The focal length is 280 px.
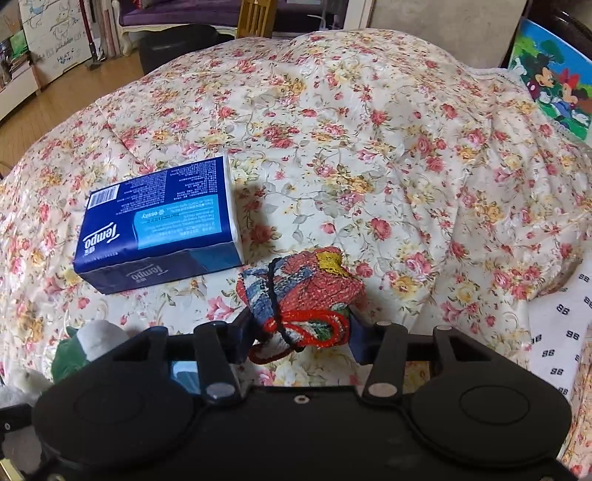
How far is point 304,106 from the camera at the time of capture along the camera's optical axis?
1.227 feet

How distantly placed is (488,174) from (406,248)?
18.3 centimetres

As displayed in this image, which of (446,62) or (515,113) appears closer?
(515,113)

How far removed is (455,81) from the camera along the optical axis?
0.389 metres

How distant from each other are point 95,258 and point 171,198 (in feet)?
0.270

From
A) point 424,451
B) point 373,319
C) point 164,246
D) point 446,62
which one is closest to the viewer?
point 424,451

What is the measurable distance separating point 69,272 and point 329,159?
326 mm

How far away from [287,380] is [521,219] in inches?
14.26

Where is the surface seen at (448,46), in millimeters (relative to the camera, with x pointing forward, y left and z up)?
(426, -316, 434)

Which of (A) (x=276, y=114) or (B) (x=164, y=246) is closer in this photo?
(B) (x=164, y=246)

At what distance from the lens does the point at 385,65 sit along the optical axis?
333 mm

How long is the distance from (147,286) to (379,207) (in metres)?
0.241

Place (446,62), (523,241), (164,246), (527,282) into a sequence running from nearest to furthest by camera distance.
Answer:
(164,246) < (527,282) < (523,241) < (446,62)

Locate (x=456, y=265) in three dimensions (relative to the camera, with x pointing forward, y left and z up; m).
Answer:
(0.251, -0.155, -0.021)

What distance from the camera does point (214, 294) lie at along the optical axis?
0.222 m

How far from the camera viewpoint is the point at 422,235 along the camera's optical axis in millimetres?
266

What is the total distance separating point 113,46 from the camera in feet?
4.179

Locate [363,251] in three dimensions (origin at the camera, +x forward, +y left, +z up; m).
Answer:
(0.250, -0.055, -0.007)

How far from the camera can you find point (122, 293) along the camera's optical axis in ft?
0.711

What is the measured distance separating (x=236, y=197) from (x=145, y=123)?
0.218 meters

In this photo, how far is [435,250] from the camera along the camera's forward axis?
0.257 metres

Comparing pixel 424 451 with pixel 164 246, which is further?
pixel 164 246

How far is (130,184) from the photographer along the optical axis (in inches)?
8.34
